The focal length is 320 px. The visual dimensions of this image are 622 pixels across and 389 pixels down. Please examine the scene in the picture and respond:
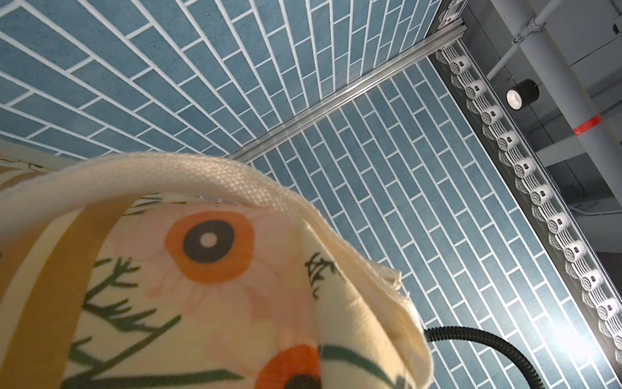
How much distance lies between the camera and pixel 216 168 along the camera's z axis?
0.375 ft

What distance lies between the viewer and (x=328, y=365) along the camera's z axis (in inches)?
2.85

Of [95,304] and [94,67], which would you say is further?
[94,67]

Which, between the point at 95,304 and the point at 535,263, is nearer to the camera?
the point at 95,304

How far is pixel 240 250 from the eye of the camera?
9.5 cm

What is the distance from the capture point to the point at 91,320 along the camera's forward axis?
0.083 meters

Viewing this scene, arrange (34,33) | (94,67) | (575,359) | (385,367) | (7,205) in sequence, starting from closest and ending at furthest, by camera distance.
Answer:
1. (385,367)
2. (7,205)
3. (34,33)
4. (94,67)
5. (575,359)

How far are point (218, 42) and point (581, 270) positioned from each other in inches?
37.13

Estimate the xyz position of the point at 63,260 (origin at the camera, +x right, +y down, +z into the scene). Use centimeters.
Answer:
(-6.5, 1.6, 9.2)

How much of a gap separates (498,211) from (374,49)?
1.611ft

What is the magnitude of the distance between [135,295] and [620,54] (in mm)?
3058

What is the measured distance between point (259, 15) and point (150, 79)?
179mm

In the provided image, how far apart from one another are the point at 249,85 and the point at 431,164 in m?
0.489

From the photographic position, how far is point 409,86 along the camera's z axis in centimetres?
85.0

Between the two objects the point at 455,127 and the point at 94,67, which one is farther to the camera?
the point at 455,127

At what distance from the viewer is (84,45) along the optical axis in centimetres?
39.0

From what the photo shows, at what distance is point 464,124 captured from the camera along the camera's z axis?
824mm

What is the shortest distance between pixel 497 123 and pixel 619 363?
62.8cm

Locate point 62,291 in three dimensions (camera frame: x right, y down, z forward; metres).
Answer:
(-0.062, 0.023, 0.087)

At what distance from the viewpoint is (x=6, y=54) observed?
1.180 ft

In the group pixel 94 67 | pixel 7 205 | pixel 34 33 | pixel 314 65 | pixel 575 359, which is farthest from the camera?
pixel 575 359

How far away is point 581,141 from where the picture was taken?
1.845 meters

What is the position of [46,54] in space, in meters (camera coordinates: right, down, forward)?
(-0.286, -0.144, 0.379)
